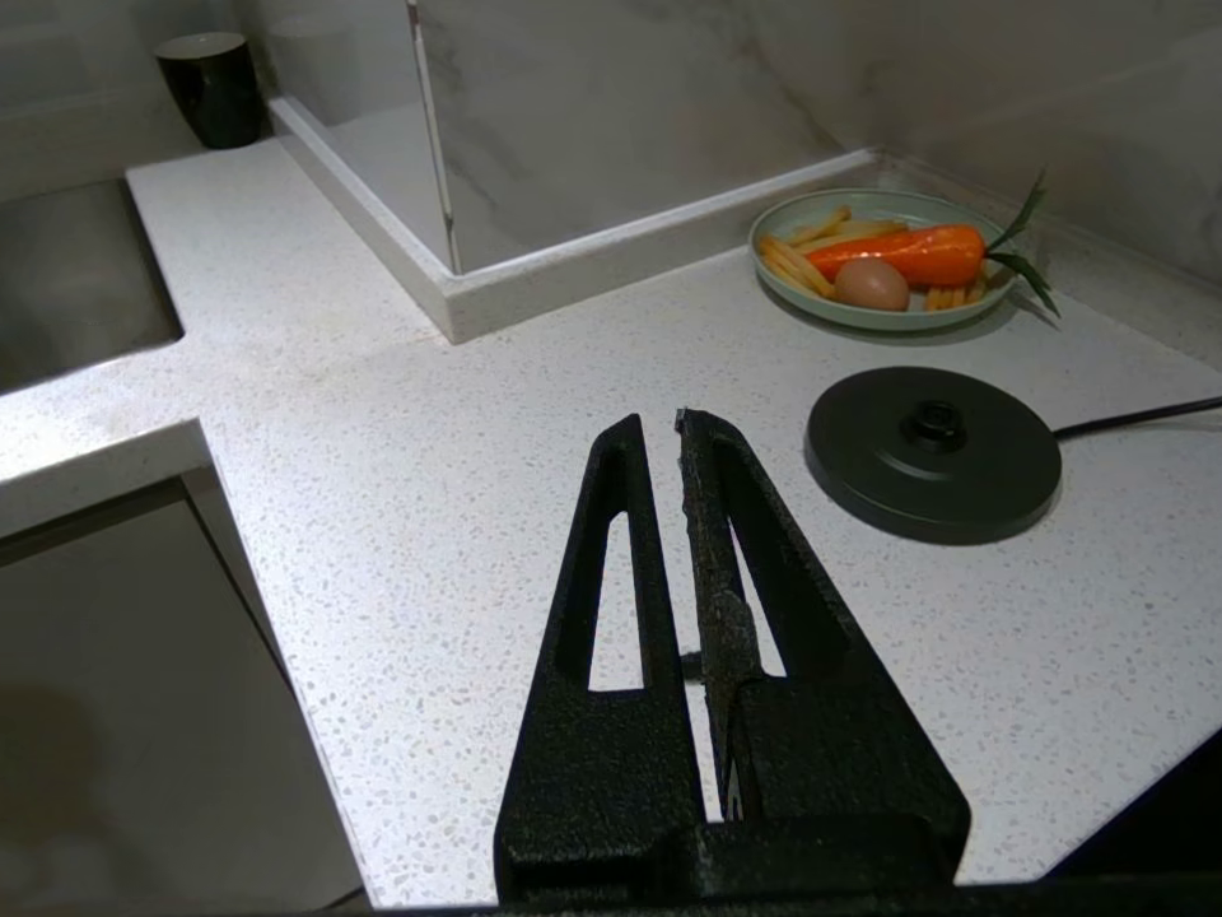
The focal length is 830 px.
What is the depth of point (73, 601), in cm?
56.4
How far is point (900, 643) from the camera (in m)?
0.38
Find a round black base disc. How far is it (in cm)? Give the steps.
Pixel: (932, 454)
Endpoints: (807, 427), (1058, 483)
Size in pixels = sqrt((1058 - 807)**2 + (483 - 427)**2) = 257 px
Real size ~ 13.4 cm
Depth = focal length * real size / size in pixels = 830 * 13.4 / 257 = 43.3 cm
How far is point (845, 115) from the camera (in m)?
0.67
